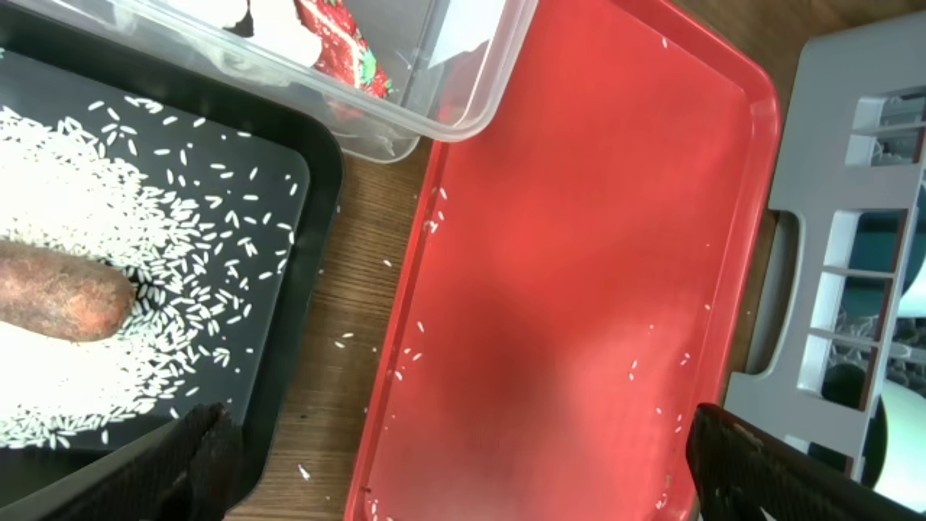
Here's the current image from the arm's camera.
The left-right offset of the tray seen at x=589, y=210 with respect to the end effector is 8.9 centimetres right.
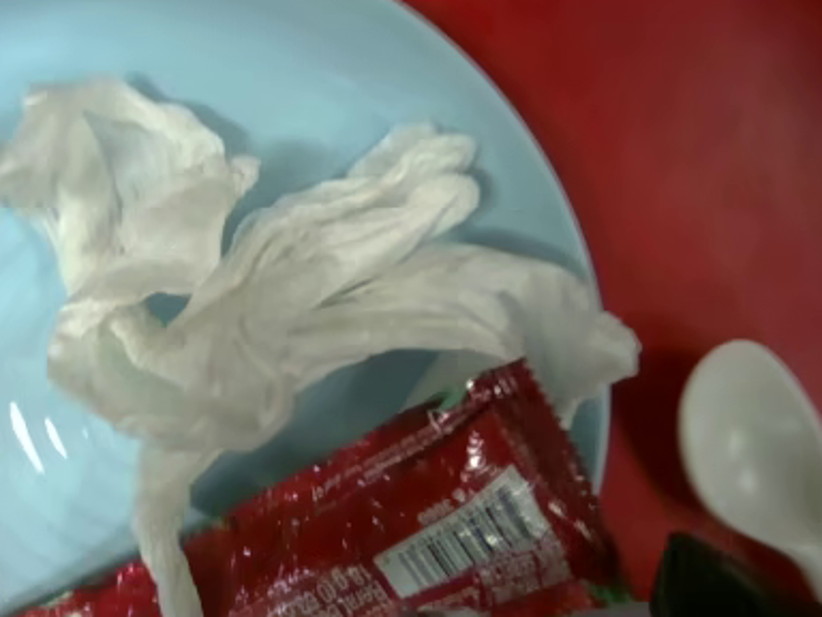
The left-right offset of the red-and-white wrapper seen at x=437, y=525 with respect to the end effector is 2.3 centimetres right.
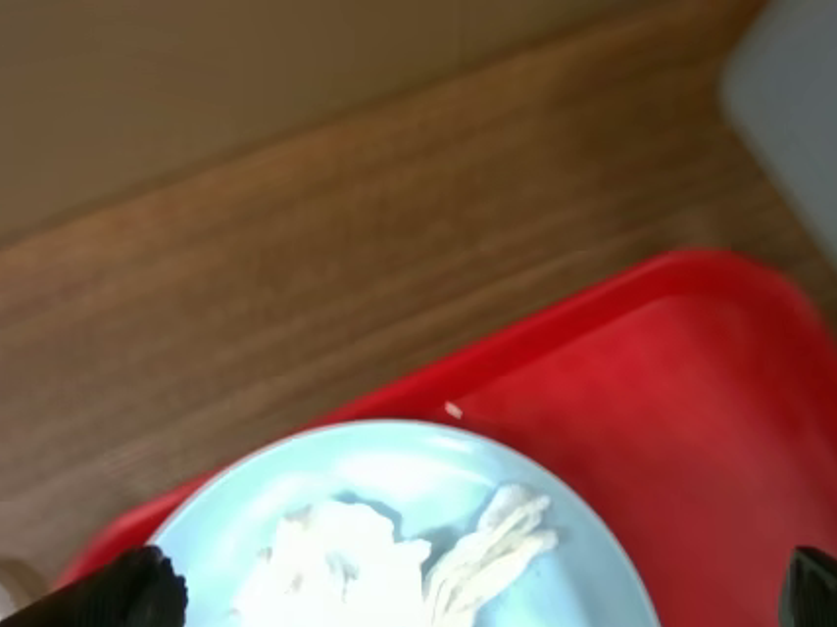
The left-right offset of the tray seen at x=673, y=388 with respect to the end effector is 7.4 centimetres right.
